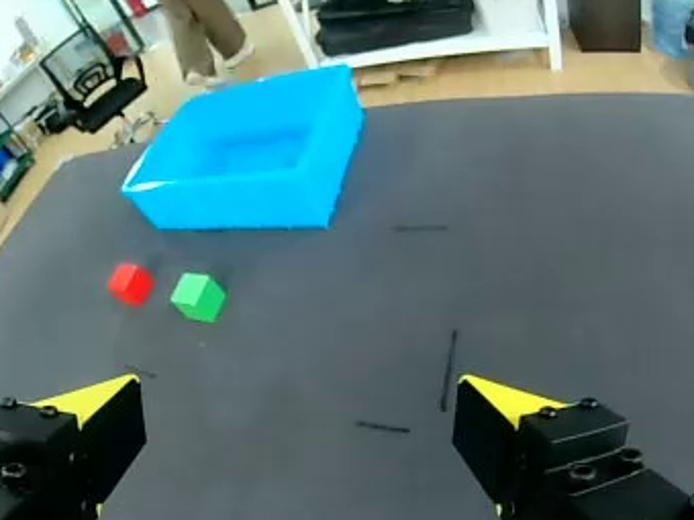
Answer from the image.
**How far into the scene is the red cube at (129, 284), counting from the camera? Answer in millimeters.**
From where the picture was taken, the red cube at (129, 284) is about 389 millimeters away.

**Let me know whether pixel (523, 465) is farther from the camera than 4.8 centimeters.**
yes

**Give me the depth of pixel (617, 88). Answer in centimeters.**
Seen from the camera, pixel (617, 88) lies at a depth of 137.1 centimeters.

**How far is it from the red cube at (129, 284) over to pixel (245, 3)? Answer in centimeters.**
The distance separating the red cube at (129, 284) and pixel (245, 3) is roughly 374.6 centimeters.

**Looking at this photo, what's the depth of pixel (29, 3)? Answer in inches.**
In this image, the depth of pixel (29, 3) is roughly 110.1 inches.

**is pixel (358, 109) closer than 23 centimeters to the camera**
no

